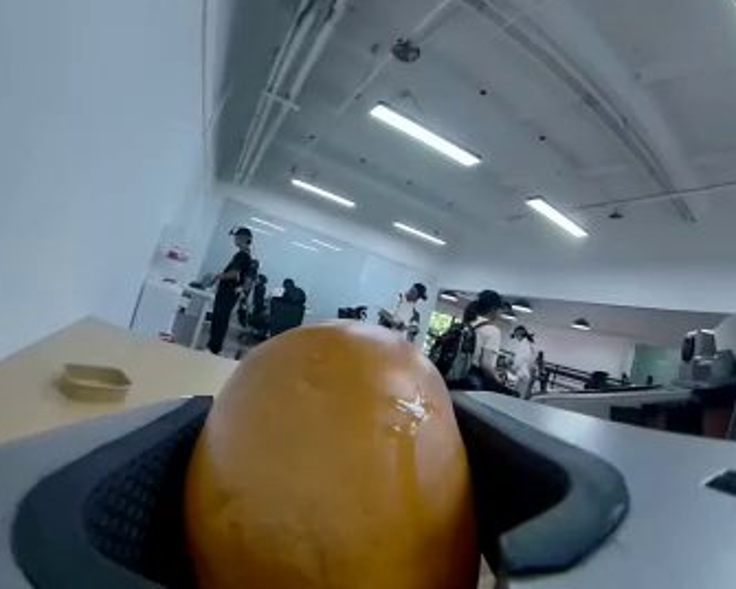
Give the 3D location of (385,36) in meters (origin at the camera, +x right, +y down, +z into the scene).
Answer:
(0.216, -2.177, 2.313)

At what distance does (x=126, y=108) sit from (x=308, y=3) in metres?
1.333

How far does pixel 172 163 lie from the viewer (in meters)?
1.618

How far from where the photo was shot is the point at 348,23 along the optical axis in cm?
223.7

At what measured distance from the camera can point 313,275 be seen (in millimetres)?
5457

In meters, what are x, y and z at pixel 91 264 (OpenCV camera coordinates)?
(-0.989, -0.073, 0.948)

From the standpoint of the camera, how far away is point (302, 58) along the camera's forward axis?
6.173 feet

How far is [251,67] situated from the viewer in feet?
9.084

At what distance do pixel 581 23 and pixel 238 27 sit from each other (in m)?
2.240

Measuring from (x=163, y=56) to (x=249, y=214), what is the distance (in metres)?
4.409

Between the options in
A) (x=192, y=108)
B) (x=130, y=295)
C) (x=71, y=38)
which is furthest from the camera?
(x=130, y=295)

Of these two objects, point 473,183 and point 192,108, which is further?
point 473,183

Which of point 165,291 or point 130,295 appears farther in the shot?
point 165,291

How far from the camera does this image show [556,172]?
3.771 metres

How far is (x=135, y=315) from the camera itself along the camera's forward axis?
205.8 centimetres

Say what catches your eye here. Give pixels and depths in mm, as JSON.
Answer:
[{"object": "orange", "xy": [330, 543], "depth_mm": 74}]

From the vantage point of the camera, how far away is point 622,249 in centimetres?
408.4

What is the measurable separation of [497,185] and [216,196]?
4.393m
